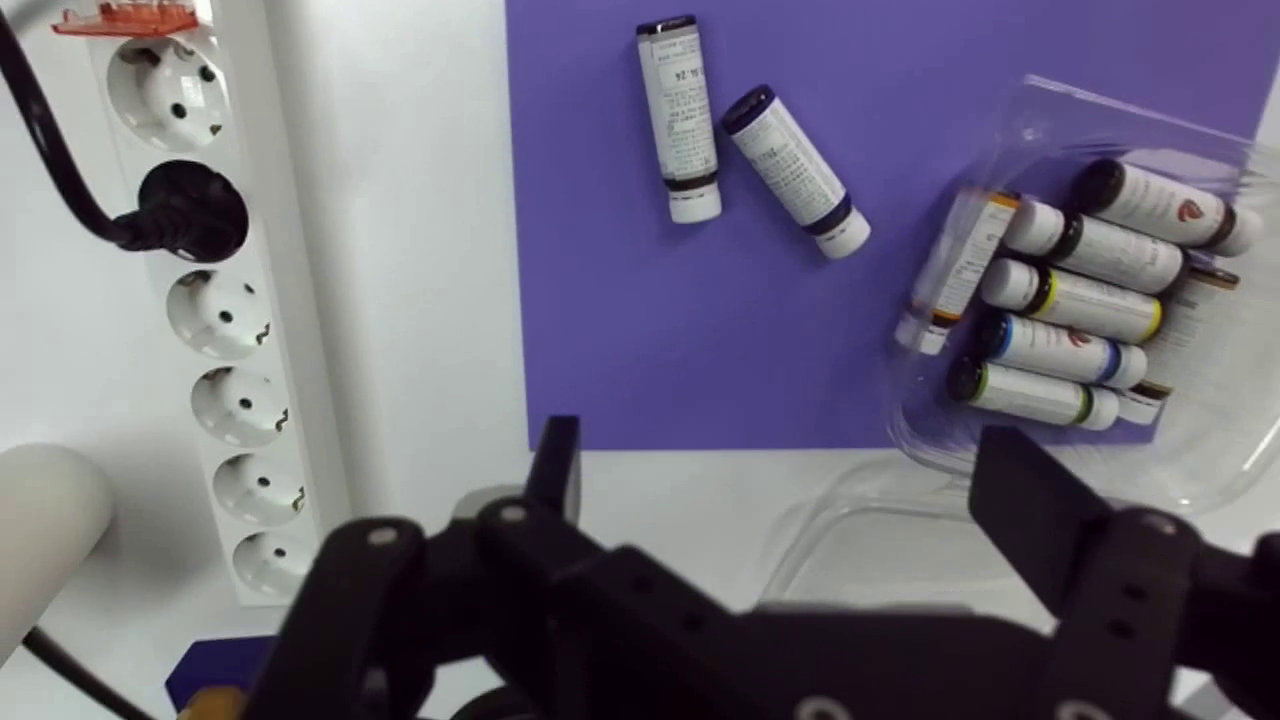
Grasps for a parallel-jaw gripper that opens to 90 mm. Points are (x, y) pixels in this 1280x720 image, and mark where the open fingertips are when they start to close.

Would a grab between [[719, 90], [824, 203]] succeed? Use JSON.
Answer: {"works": false, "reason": "finger_hits_object"}

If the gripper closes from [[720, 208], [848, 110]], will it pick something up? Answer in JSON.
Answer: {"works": true}

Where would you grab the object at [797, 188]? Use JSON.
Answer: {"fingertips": [[750, 207], [836, 136]]}

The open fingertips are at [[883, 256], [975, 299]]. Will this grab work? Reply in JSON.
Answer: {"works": true}

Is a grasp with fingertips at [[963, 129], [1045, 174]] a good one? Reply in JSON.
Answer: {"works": false, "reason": "slips"}

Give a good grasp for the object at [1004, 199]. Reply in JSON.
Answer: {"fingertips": [[890, 242], [1001, 251]]}

